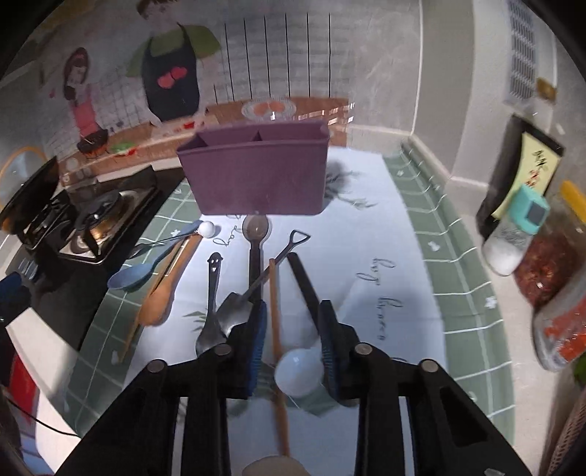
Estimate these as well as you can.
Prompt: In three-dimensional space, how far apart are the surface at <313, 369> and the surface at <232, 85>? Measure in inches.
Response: 20 inches.

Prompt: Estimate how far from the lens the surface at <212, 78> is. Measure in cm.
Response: 36 centimetres.

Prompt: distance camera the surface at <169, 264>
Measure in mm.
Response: 246 millimetres.

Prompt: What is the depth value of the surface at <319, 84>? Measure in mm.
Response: 358 millimetres.

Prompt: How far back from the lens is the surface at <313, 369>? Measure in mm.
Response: 164 millimetres.

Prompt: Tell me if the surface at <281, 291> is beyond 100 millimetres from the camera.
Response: Yes.

